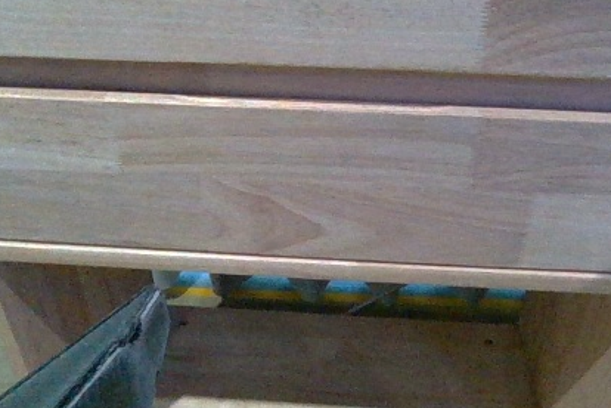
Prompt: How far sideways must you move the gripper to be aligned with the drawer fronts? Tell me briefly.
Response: I'd say 1 inch to the left.

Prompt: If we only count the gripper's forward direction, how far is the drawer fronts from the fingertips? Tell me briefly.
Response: Estimated 11 inches.

